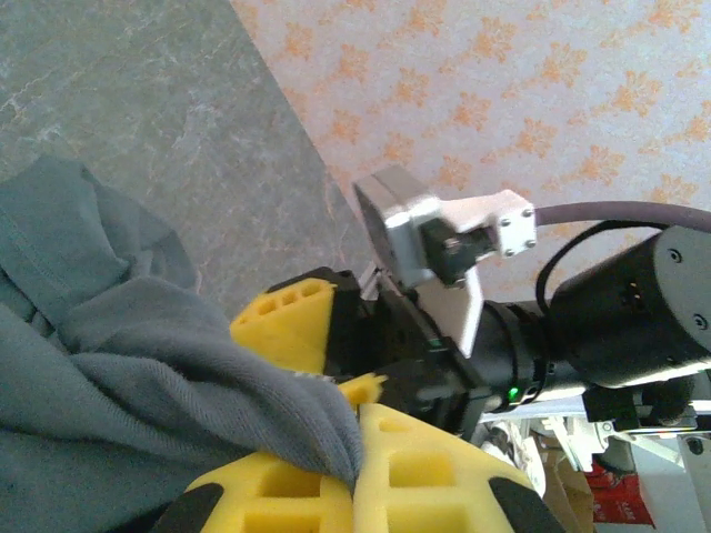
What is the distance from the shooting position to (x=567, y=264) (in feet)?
2.196

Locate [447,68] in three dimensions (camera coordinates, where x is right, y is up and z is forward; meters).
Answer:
(0.133, 0.274, 0.596)

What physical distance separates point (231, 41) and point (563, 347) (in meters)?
0.577

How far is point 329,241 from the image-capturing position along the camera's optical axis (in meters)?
0.637

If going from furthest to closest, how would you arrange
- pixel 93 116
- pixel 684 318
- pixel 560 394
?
1. pixel 93 116
2. pixel 560 394
3. pixel 684 318

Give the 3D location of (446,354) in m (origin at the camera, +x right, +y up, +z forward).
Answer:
(0.041, -0.037, 0.187)

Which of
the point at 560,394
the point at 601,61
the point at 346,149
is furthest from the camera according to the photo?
the point at 346,149

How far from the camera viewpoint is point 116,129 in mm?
414

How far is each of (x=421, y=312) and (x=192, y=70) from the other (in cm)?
45.2

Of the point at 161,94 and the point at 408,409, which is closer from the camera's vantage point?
the point at 408,409

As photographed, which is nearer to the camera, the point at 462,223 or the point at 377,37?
the point at 462,223

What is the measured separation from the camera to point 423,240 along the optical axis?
17.0cm

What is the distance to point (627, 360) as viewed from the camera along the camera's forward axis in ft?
0.592

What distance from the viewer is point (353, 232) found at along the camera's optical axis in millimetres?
692

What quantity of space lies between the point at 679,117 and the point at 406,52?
0.351 m

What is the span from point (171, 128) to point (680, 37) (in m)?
0.574

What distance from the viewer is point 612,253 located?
63.5cm

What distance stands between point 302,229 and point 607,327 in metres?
0.454

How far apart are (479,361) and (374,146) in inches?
21.32

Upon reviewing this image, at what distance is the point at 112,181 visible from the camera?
15.61 inches

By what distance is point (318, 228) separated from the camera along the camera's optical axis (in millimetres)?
623

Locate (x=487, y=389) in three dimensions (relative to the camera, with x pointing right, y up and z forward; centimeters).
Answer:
(5.4, -4.8, 17.2)
